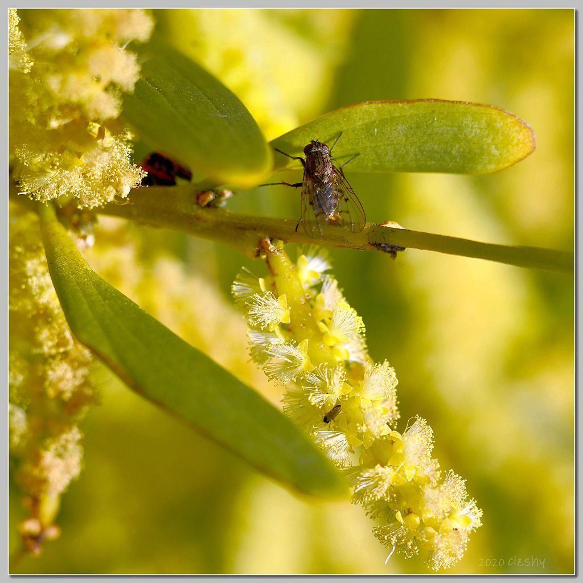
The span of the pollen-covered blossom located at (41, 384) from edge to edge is 0.008 metres.
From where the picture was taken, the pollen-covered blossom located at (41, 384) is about 0.093 metres away.
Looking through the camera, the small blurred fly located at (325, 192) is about 0.093 metres away.
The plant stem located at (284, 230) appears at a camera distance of 0.078 metres.
